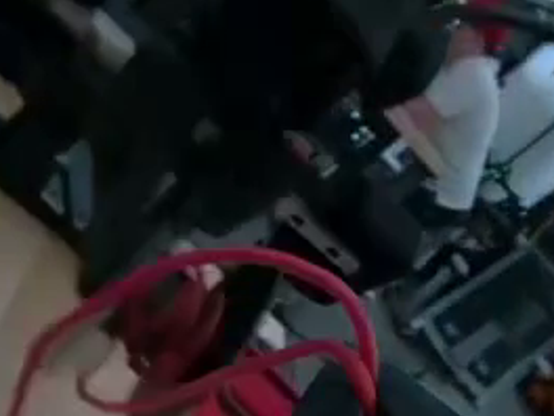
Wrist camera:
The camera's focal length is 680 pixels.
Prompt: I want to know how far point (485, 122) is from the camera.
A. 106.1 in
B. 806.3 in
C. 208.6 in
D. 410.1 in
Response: A.

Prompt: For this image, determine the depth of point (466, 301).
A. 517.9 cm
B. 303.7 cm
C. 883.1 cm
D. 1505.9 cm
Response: B.

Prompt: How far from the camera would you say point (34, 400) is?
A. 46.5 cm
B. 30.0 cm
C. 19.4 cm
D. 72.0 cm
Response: A.

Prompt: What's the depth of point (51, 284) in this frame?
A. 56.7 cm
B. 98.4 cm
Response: A.

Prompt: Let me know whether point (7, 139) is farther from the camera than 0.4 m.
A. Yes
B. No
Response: A.

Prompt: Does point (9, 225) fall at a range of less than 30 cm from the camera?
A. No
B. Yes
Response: A.

